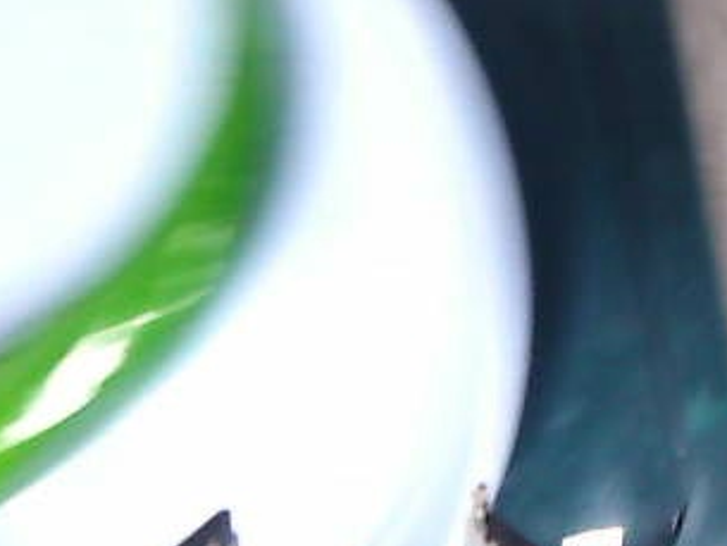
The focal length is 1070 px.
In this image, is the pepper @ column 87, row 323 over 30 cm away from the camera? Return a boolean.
false
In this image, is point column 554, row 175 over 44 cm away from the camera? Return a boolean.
false
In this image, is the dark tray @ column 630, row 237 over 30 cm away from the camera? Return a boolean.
false
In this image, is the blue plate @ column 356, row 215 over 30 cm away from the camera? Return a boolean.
false
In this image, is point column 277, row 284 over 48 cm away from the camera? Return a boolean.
false
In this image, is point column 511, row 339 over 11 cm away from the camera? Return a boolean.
true
